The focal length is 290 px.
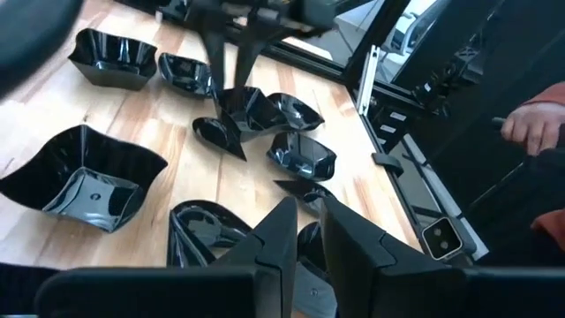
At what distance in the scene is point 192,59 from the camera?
16.82 inches

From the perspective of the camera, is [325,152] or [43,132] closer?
[43,132]

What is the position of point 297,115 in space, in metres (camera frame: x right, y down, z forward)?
(0.019, -0.071, 0.439)

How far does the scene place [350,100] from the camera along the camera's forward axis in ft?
2.073

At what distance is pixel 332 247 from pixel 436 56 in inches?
110.62

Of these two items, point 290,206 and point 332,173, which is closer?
point 290,206

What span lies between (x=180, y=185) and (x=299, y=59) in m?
0.442

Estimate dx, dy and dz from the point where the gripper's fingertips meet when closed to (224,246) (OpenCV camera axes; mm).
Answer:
(-62, 55, 141)

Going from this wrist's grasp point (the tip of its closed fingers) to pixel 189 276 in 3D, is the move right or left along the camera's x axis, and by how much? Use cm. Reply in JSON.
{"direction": "left", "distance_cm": 2.2}

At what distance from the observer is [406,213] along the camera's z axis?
0.417m

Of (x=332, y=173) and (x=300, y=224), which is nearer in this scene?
(x=300, y=224)

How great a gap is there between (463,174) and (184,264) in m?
2.280

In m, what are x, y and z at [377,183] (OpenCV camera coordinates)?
(0.144, 0.033, 0.443)

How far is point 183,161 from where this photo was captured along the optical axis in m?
0.317

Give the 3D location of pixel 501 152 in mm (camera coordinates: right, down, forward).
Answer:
(1420, -62, 1846)

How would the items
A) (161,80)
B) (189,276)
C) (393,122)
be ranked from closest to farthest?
(189,276) < (161,80) < (393,122)

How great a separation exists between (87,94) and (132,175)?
0.140 m

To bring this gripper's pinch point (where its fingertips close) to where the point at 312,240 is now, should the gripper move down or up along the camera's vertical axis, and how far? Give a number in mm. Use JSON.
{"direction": "down", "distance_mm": 59}

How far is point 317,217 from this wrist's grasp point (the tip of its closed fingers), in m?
0.236

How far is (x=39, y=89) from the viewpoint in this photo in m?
0.306

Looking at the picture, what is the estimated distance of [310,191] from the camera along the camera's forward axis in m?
0.351

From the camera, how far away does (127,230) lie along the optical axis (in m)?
0.239

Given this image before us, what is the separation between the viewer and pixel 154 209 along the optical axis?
263 millimetres

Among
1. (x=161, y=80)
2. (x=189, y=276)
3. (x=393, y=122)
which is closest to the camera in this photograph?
(x=189, y=276)

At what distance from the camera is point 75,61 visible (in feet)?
1.053

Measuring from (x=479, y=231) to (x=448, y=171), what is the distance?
47.6 centimetres

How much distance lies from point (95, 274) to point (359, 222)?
65mm
